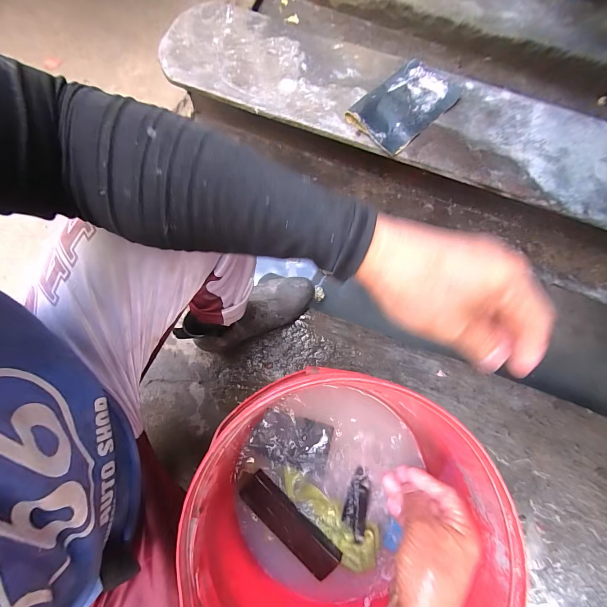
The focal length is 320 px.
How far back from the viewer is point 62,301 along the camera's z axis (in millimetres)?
308

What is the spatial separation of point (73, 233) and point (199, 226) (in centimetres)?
15.4

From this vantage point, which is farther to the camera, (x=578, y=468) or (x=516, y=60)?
(x=516, y=60)

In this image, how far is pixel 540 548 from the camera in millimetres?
606

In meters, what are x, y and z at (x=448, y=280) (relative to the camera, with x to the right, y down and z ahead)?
(0.083, -0.013, 0.184)

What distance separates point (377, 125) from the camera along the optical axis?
1.065 ft

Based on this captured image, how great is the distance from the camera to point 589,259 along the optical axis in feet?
1.409

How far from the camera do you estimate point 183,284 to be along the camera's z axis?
321 mm

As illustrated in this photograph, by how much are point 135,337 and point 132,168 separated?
20.4 cm

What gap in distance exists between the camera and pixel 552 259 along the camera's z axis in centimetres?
42.9

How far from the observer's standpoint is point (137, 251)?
28.2cm

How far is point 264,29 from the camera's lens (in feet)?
1.173

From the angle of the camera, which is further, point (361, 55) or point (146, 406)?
point (146, 406)

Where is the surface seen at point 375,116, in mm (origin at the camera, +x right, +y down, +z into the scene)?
(75, -192, 328)

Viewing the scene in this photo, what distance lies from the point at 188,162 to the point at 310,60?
0.823 ft

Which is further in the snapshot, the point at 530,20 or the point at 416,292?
the point at 530,20

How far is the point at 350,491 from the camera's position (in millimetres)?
432

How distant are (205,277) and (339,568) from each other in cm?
44.8

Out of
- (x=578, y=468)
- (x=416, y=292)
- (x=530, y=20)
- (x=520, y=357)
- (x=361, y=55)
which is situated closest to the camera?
(x=416, y=292)

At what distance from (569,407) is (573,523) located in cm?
21.6

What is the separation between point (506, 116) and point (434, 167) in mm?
108

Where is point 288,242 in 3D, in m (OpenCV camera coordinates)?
(-0.010, -0.039, 0.204)

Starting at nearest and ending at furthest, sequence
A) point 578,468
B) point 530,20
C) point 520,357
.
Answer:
point 520,357 < point 578,468 < point 530,20
